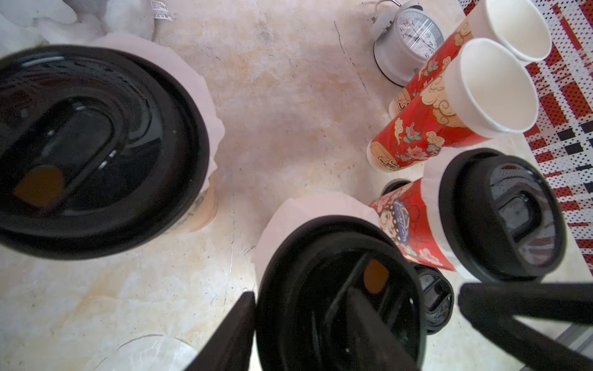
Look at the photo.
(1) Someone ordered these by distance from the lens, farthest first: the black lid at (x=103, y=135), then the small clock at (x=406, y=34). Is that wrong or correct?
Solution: Wrong
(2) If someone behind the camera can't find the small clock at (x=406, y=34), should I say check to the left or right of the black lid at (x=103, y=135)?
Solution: Right
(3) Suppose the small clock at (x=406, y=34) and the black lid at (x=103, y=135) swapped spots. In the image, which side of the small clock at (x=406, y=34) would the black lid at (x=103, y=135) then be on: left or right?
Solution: Right
